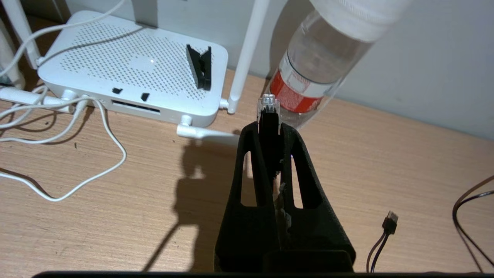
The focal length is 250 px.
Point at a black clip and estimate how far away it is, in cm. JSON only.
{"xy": [200, 69], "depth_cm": 31.6}
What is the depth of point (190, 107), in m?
0.298
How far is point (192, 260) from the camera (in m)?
0.259
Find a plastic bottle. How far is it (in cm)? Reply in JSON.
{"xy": [313, 73], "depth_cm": 24.4}
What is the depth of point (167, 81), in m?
0.306
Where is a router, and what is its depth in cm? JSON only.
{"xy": [131, 65], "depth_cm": 30.5}
